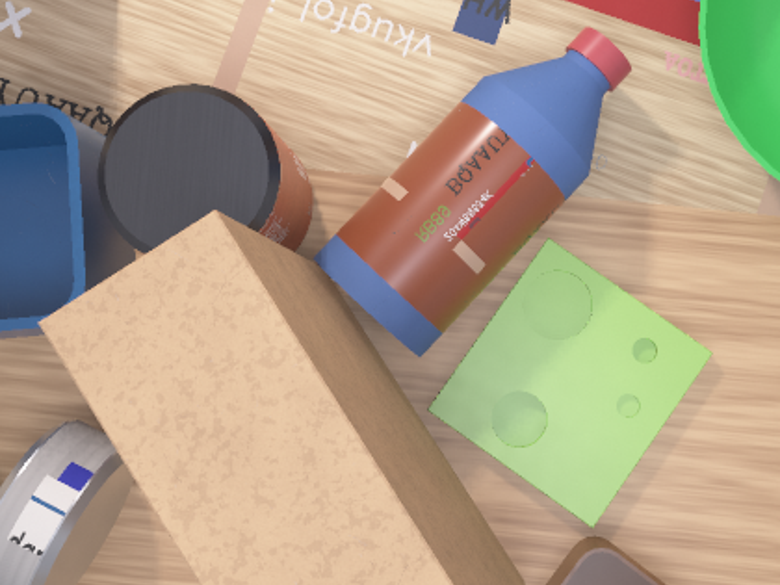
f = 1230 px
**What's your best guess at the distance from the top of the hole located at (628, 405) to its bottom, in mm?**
3

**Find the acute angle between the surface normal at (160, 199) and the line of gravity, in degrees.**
0

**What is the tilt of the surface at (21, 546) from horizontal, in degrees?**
6

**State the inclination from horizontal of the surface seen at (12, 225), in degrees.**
0

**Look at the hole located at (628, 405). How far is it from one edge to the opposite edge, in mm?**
11

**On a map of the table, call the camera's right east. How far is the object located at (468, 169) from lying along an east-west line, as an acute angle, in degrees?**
47

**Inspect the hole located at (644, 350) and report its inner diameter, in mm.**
12

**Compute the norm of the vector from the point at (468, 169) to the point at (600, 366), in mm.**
121

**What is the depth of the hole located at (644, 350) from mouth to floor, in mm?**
5

